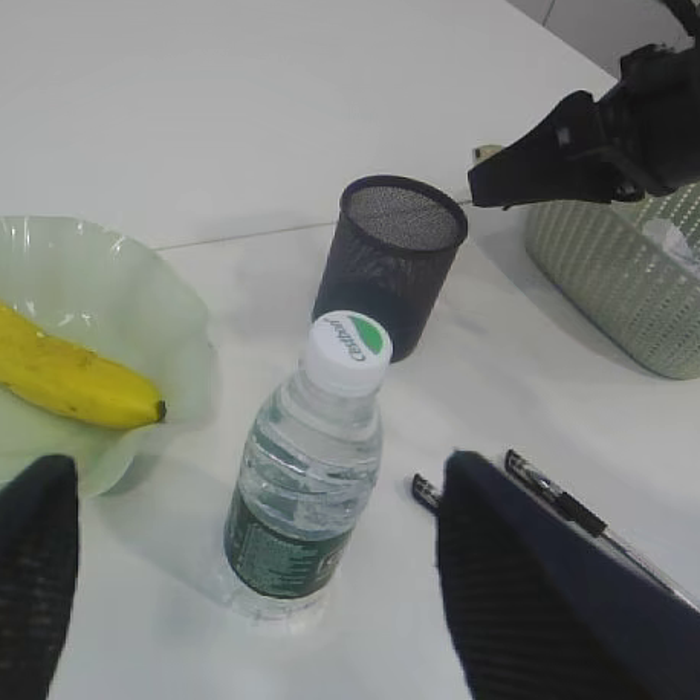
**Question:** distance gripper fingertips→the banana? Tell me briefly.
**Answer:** Close to 319 mm.

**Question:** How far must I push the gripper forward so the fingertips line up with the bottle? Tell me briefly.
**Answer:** Estimated 157 mm.

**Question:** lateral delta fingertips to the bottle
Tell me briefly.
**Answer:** 22 mm to the right, more or less.

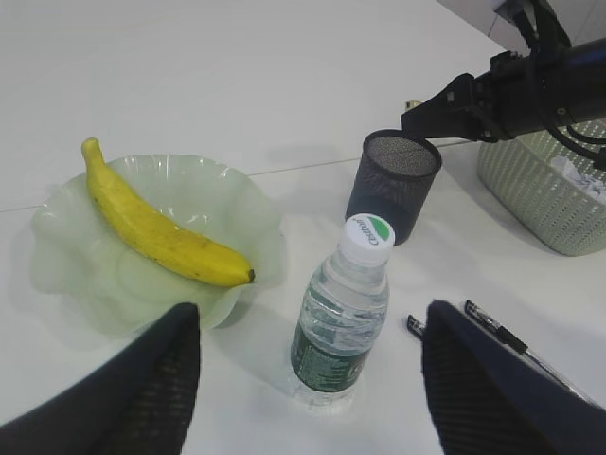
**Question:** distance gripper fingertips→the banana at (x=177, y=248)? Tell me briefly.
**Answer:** Close to 330 mm.

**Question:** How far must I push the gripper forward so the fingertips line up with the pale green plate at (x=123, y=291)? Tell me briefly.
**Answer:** Estimated 271 mm.

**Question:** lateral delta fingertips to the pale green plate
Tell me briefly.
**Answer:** 169 mm to the left, more or less.

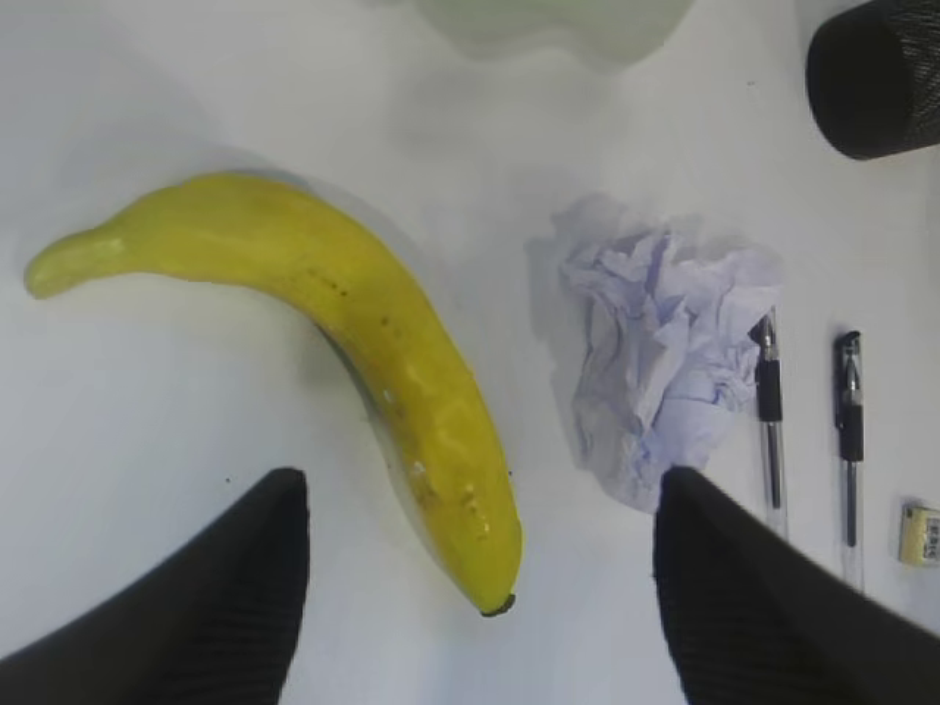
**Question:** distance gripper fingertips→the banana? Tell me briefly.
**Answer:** Close to 133 mm.

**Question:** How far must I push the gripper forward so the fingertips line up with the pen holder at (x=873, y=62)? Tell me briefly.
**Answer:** Estimated 272 mm.

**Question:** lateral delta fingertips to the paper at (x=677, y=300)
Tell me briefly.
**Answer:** 74 mm to the right, more or less.

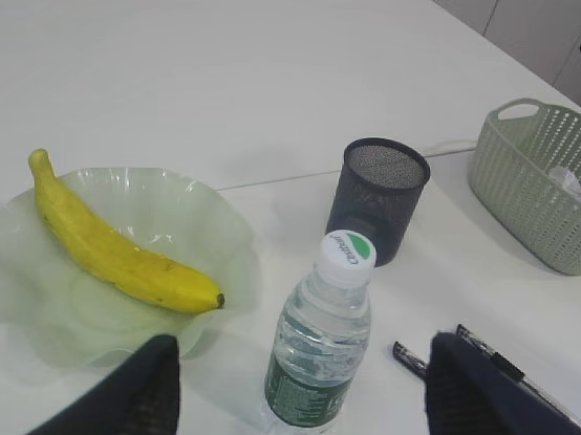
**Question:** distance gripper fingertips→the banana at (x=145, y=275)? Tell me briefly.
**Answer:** Close to 328 mm.

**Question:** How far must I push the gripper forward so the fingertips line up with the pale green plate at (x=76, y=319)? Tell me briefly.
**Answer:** Estimated 270 mm.

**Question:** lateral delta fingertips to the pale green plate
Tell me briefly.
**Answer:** 183 mm to the left, more or less.

